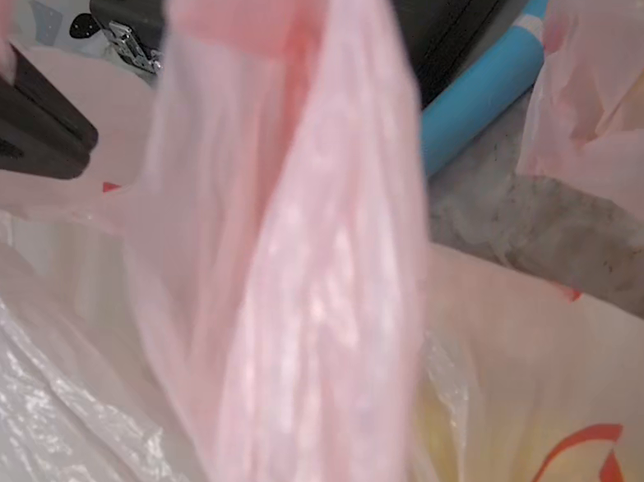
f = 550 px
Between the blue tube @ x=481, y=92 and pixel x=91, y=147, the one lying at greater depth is the blue tube @ x=481, y=92.
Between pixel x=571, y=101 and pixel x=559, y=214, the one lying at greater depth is pixel x=559, y=214.
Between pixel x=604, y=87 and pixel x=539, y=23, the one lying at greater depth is pixel x=539, y=23.
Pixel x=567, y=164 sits twenty-six centimetres from the camera.
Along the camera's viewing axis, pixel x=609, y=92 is twenty-five centimetres out.
